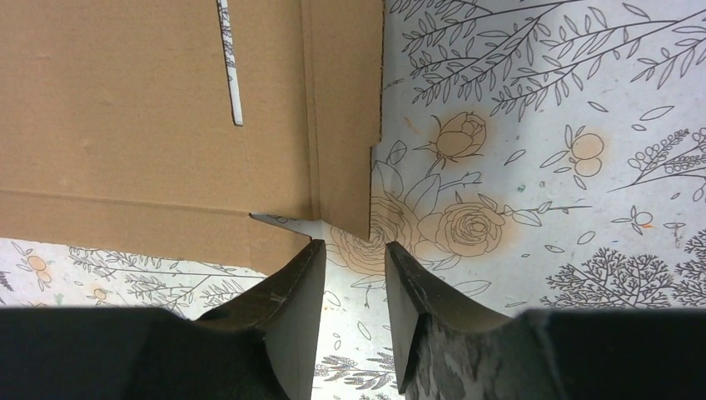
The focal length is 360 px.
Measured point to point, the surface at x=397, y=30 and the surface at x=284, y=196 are 8.2 cm apart.
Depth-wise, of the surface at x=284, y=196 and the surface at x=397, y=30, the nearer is the surface at x=397, y=30.
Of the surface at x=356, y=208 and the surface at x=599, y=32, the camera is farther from the surface at x=356, y=208.
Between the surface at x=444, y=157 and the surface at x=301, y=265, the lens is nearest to the surface at x=301, y=265.
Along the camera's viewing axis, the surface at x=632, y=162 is 12.7 cm out.
